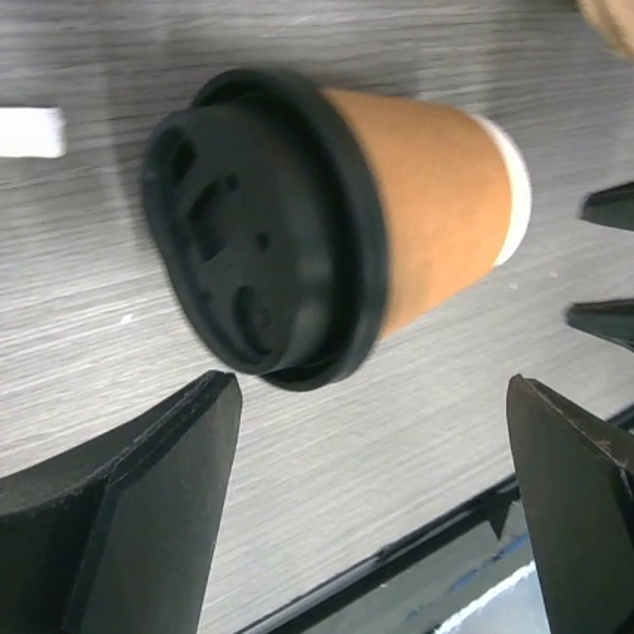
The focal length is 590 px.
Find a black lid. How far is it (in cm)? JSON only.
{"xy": [262, 202], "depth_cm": 13.3}
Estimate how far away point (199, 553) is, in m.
0.117
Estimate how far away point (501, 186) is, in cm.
18.2
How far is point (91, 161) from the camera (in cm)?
17.0
